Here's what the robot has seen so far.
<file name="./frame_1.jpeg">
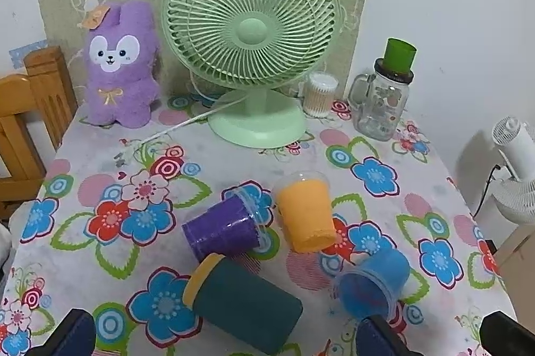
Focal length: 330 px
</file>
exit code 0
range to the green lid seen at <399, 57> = 43.2 cm
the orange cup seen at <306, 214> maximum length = 8.8 cm
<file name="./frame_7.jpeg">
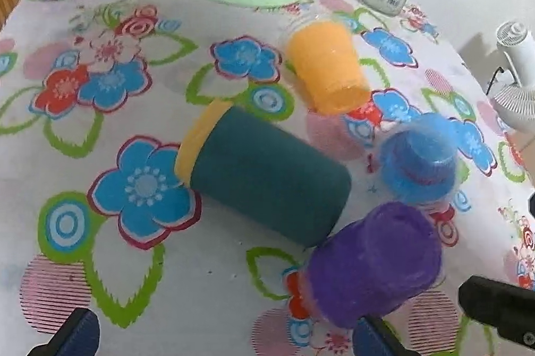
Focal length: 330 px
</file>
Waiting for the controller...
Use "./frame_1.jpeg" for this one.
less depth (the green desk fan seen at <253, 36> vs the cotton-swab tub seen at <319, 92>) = the green desk fan
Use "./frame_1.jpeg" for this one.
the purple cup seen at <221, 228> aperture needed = 7.4 cm
